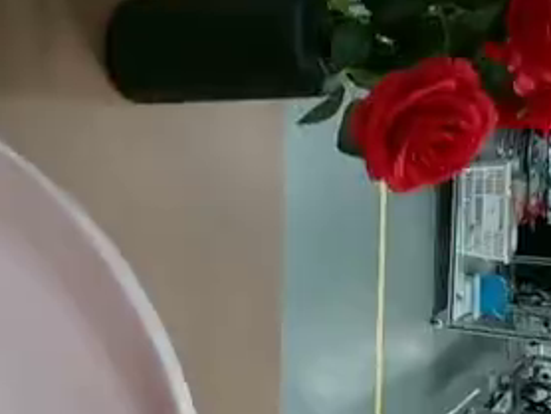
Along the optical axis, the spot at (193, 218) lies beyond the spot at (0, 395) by 595 millimetres.
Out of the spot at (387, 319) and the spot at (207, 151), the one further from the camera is the spot at (387, 319).
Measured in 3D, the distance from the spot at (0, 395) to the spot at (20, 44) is 451 millimetres.
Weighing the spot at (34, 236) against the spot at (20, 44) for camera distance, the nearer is the spot at (34, 236).
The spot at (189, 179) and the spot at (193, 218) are 40 millimetres apart.
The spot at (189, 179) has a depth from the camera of 761 millimetres.
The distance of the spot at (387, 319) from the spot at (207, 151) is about 2551 millimetres.
